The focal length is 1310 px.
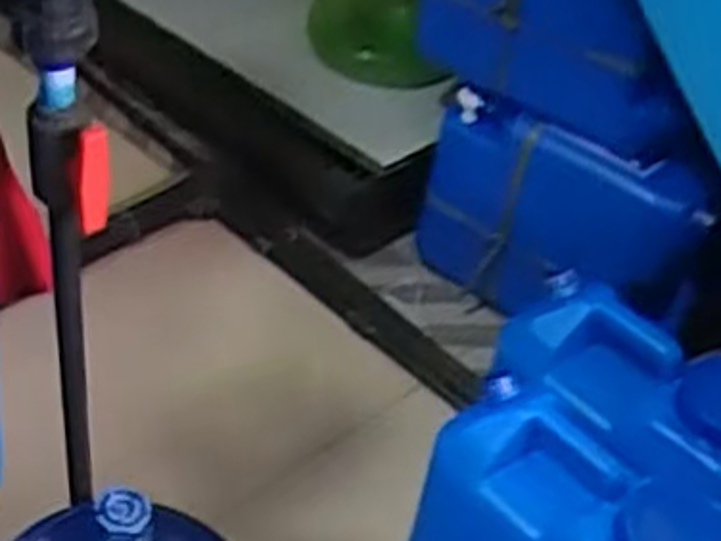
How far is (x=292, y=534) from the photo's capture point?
1.599 metres

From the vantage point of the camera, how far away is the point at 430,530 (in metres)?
1.391

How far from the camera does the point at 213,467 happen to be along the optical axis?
71.56 inches

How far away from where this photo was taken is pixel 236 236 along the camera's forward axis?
1.895 meters

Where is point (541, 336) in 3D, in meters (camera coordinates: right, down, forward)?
(0.185, 0.073, 1.429)

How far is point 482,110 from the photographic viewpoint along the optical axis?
5.896ft

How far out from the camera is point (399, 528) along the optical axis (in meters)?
1.525

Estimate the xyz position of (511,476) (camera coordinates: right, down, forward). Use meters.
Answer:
(0.145, 0.205, 1.318)

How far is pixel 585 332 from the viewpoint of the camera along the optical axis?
142.7 centimetres

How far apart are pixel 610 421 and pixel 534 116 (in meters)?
0.487

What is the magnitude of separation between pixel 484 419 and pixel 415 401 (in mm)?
489

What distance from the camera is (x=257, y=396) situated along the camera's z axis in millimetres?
1789

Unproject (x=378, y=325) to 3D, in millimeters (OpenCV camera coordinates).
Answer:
(22, 82, 1951)

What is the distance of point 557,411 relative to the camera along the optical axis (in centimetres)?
131.9
